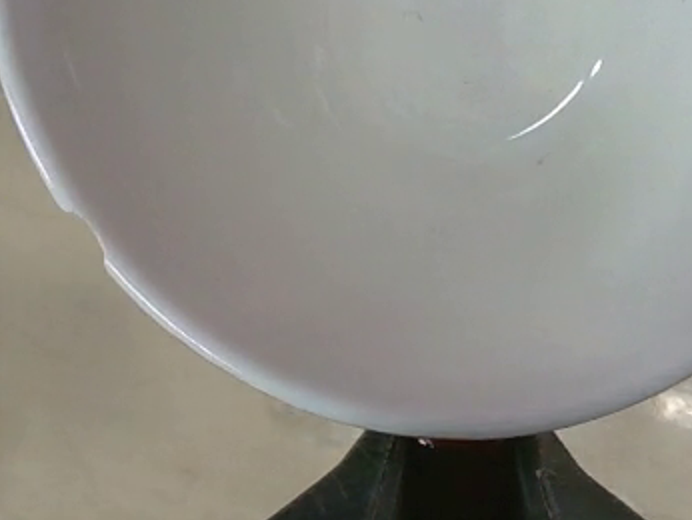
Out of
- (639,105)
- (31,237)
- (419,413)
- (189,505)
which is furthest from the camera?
(31,237)

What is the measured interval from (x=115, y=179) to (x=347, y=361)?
42mm

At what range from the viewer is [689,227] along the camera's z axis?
0.111 metres

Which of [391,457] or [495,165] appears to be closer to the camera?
[391,457]

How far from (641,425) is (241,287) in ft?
0.588

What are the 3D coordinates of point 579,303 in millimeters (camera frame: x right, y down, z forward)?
(35, 6, 115)

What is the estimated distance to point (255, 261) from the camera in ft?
0.406

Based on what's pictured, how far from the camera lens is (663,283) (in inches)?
4.27

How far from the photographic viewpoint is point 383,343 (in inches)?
4.58

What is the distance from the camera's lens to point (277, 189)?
13.4cm

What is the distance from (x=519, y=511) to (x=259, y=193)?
0.065 meters

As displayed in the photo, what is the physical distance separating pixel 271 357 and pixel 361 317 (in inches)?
0.63

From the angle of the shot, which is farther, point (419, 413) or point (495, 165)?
point (495, 165)

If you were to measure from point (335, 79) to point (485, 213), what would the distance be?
37 millimetres

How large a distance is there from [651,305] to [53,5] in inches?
3.67

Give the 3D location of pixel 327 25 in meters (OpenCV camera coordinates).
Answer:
(-0.003, -0.042, 0.148)

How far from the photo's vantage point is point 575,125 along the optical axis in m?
0.142

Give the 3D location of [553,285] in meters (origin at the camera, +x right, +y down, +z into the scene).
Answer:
(0.032, 0.004, 0.120)

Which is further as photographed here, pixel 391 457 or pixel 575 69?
pixel 575 69

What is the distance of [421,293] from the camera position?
0.407 ft

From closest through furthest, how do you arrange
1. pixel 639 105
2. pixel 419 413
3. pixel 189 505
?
pixel 419 413 < pixel 639 105 < pixel 189 505

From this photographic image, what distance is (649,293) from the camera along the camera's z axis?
109mm

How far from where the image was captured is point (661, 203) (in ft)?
0.387
